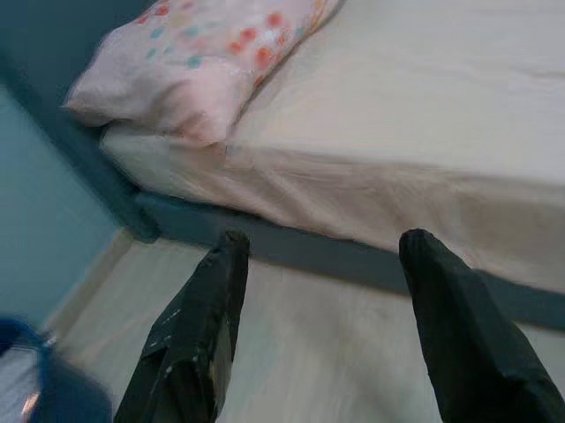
Would you say pixel <99, 261> lies more than 500 mm from where the camera is? True or false? True.
Would you say pixel <493, 337> lies more than 100 mm from where the camera is? True or false? False.
Would you say pixel <315, 171> lies more than 500 mm from where the camera is? True or false? True.
Would you say pixel <182, 136> lies more than 1000 mm from where the camera is? True or false? False.
